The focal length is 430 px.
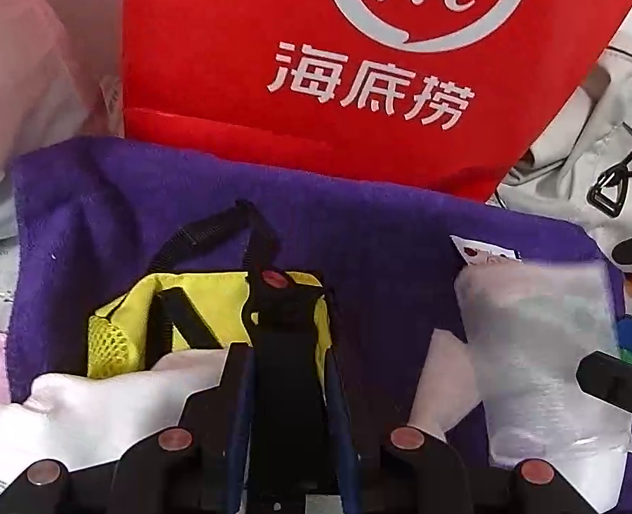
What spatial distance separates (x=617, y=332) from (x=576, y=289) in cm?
4.7

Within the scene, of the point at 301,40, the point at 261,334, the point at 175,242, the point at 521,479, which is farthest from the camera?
the point at 175,242

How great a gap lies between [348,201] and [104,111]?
138mm

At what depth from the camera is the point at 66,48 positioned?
15.4cm

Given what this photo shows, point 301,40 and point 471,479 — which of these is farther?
point 301,40

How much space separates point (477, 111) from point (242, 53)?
0.383 ft

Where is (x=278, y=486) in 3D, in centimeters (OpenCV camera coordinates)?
(-0.9, 6.1, 10.3)

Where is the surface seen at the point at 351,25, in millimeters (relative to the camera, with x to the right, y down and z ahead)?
(15, -91, 154)

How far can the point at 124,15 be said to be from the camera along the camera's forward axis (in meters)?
0.141

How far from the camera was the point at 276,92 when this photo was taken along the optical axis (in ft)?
0.592

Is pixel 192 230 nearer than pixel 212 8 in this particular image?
No

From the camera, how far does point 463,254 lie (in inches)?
9.87

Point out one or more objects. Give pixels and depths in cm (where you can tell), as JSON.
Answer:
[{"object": "white sock", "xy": [85, 420], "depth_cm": 9.8}, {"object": "yellow mesh pouch", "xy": [127, 329]}, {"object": "black strap", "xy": [278, 392], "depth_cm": 11.7}]

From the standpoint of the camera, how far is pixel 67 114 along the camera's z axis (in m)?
0.170

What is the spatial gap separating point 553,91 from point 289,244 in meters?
0.163

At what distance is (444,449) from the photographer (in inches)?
3.04

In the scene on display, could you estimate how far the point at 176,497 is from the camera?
6.7 cm

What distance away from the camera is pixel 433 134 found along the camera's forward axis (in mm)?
208
